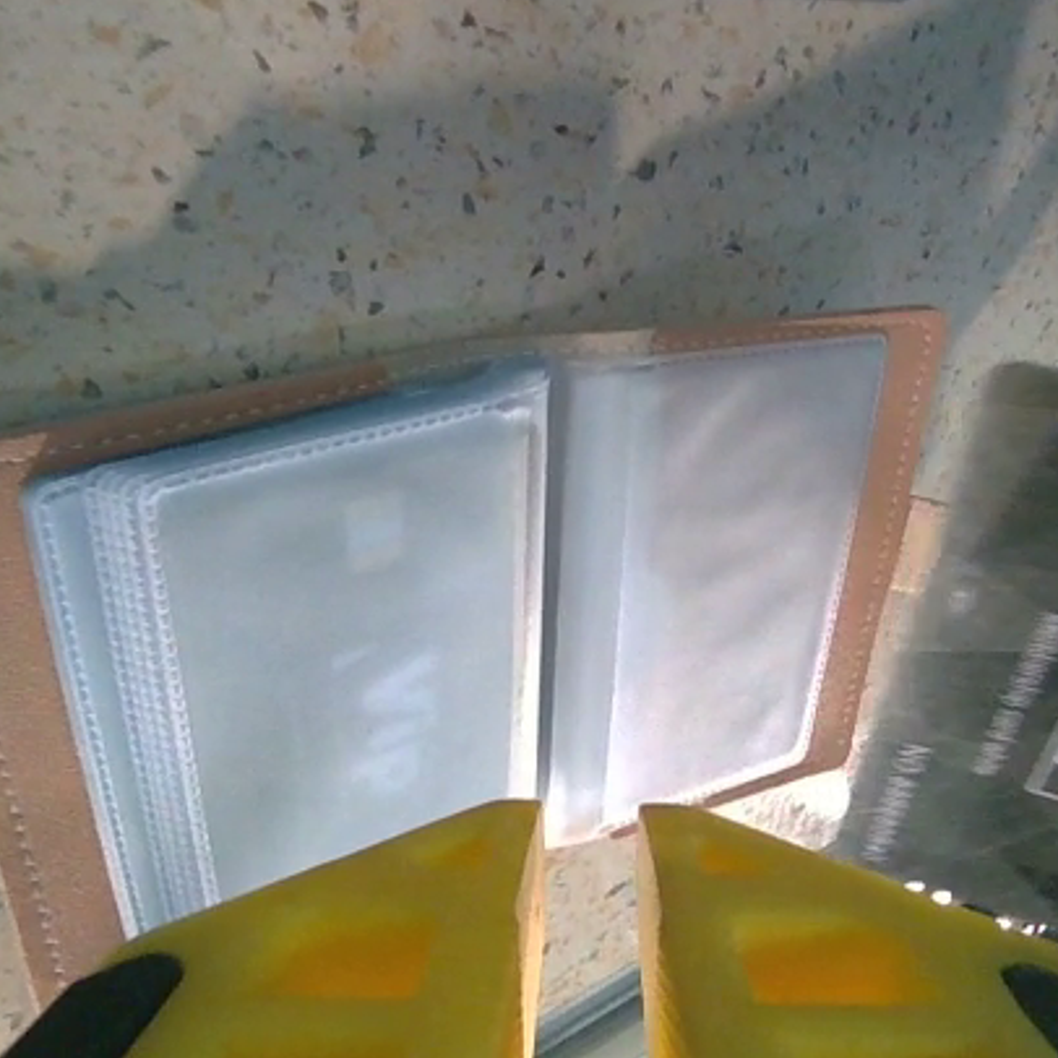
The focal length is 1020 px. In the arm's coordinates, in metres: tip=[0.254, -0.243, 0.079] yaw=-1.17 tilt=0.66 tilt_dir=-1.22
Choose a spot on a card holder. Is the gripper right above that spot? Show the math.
Card holder: at (342, 616)
Going straight down, the gripper lands at: (333, 588)
Gap right in the image ≈ 0.000 m
Gap up in the image ≈ -0.004 m
Image right, in the arm's axes = (cos(yaw), sin(yaw)) = (cos(-1.17), sin(-1.17)) = (0.390, -0.921)
Image up, in the arm's axes = (-sin(yaw), cos(yaw)) = (0.921, 0.390)
Move = gap right × image right + gap up × image up = 0.000 × (0.390, -0.921) + (-0.004) × (0.921, 0.390) = (-0.004, -0.002) m
Goal = tip + move = (0.254, -0.243) + (-0.004, -0.002) = (0.250, -0.245) m
Length of the move = √((-0.004)² + (-0.002)²) = 0.004 m
Lined up (within 0.02 m)? 0.004 < 0.02, so yes
